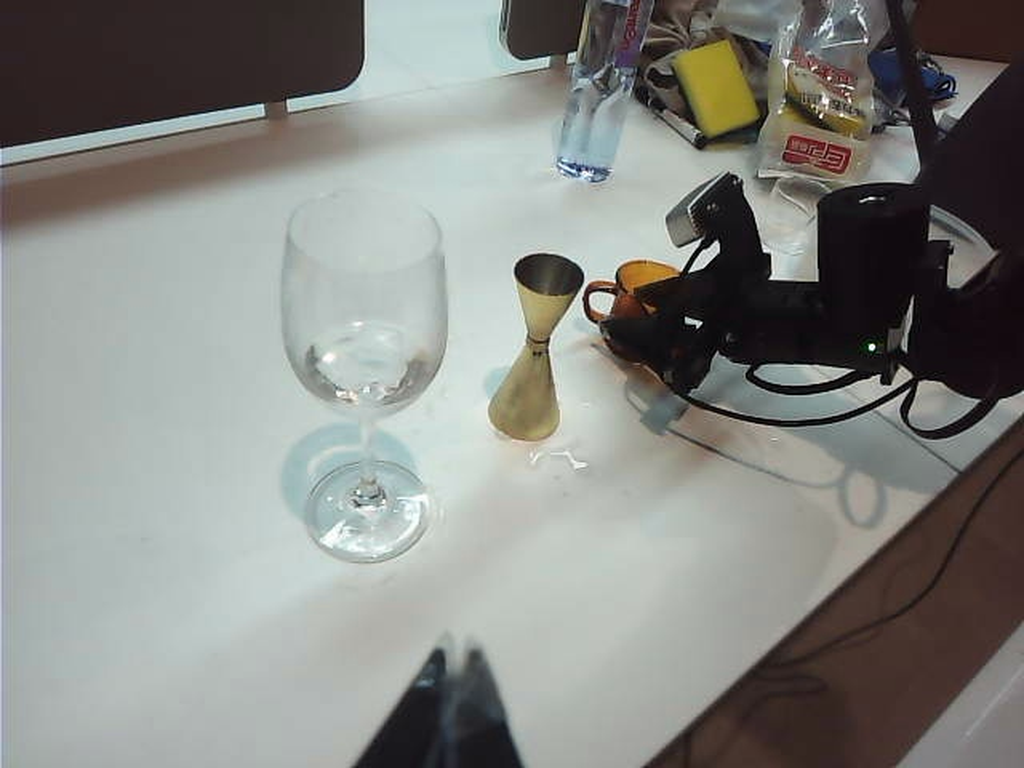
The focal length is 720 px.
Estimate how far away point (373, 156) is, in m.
0.749
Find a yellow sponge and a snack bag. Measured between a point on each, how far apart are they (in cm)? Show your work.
Yellow sponge: at (709, 72), depth ≈ 86.5 cm
Snack bag: at (816, 132), depth ≈ 78.7 cm
Difference in the image plane ≈ 13.7 cm
Depth difference = 86.5 - 78.7 = 7.8 cm
Total distance = sqrt(difference in the image plane^2 + depth difference^2) = sqrt(13.7^2 + 7.8^2) = 15.8 cm
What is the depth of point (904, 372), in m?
0.606
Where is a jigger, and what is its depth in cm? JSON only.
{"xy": [524, 404], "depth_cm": 49.1}
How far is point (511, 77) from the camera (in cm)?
94.2
